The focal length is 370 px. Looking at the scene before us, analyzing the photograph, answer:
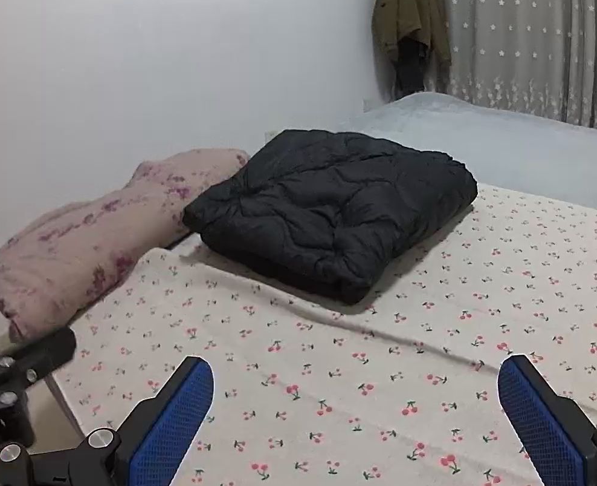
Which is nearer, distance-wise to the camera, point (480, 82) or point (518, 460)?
point (518, 460)

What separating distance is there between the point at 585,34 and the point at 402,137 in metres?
1.893

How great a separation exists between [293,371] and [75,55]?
4.456 ft

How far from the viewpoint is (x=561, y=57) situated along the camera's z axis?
1800 mm

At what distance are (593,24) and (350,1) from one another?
1639 millimetres

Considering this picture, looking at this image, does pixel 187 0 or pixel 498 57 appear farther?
pixel 498 57

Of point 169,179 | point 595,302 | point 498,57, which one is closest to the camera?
point 595,302

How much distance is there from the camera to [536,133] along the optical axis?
1049 mm

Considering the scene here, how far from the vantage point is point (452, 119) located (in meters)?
1.216

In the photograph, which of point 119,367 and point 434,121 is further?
point 434,121

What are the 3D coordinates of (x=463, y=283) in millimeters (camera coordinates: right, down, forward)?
(200, 49, 422)

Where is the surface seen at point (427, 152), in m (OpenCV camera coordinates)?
(0.211, -0.153, 0.582)

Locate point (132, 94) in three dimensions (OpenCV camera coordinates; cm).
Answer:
(-68.2, -58.3, 130.5)

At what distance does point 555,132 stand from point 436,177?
93.2 centimetres

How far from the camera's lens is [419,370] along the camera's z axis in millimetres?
322

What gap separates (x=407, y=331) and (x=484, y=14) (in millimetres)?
2695

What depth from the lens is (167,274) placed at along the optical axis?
1.717ft

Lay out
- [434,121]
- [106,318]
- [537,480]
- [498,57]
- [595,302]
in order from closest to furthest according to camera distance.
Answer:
[537,480], [595,302], [106,318], [434,121], [498,57]

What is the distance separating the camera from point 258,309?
1.438 ft

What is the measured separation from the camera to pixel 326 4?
1963 millimetres

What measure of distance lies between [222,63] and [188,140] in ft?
1.299

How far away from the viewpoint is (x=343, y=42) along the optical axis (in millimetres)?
2192

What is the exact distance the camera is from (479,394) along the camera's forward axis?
28.3cm
